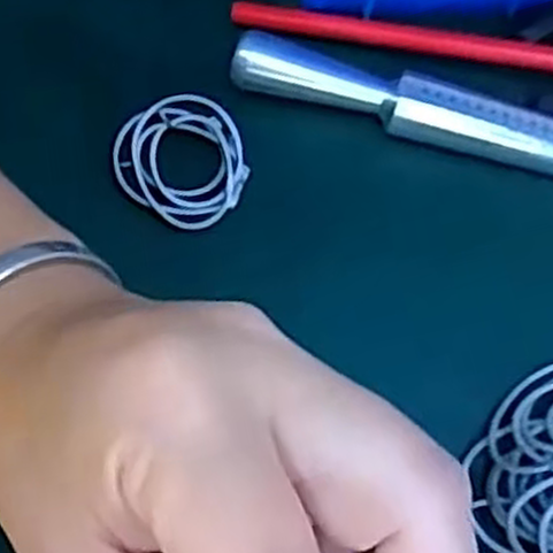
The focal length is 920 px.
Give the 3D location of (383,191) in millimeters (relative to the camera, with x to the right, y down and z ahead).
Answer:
(40, -33, 361)

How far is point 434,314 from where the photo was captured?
37.1 centimetres

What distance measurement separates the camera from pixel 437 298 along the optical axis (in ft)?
1.214

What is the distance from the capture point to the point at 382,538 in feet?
0.527

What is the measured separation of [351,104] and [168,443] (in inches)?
8.36

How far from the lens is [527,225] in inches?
13.94

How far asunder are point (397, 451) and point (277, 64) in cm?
20.3

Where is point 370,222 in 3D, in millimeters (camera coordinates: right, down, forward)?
(36, -22, 367)

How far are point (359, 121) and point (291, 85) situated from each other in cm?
3.0

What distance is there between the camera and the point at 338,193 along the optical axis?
0.363 meters

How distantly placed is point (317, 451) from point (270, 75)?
0.199 metres

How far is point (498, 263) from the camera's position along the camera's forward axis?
36.1 cm

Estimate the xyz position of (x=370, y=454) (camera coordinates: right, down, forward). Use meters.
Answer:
(0.016, 0.030, 0.163)

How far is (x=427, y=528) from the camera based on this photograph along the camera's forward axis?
0.519 ft

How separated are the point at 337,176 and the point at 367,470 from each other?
0.211m

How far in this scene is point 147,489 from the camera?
0.507 ft

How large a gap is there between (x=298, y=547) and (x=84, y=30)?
254 mm

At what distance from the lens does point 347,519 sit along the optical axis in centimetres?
16.3
